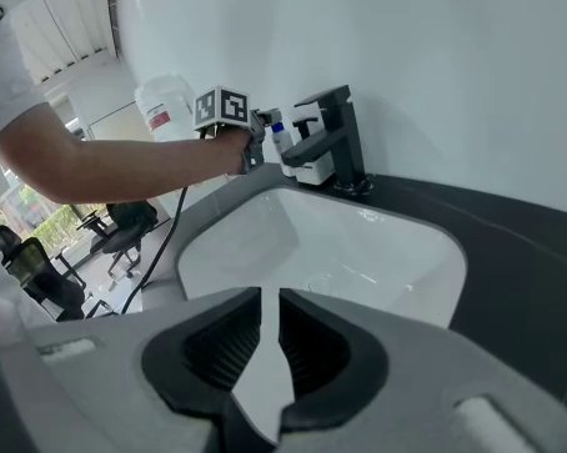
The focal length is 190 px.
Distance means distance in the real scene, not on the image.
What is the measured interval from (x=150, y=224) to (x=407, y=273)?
210.3cm

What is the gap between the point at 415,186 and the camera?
0.289m

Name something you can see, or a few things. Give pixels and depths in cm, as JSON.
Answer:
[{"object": "faucet", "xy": [331, 130], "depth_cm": 26.8}]

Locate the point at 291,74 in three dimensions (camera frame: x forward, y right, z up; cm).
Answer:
(32.9, 2.3, 33.0)

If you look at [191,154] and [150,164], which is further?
[191,154]

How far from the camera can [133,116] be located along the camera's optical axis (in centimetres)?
196.4

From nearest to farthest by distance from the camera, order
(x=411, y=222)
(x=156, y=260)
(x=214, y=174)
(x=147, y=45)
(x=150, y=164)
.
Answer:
(x=150, y=164)
(x=411, y=222)
(x=214, y=174)
(x=156, y=260)
(x=147, y=45)

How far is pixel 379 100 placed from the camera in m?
0.255

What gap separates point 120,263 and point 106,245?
586 millimetres

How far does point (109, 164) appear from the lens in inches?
7.07

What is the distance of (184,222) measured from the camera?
0.479 m

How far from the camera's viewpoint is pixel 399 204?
0.911 feet

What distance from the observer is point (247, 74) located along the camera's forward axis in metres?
0.409

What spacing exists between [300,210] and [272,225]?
0.269ft

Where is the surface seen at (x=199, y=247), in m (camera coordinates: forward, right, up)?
(0.398, -0.186, -0.051)

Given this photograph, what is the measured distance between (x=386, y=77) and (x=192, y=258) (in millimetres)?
491

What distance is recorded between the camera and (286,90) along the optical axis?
1.214 feet

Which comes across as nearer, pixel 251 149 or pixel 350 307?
pixel 350 307
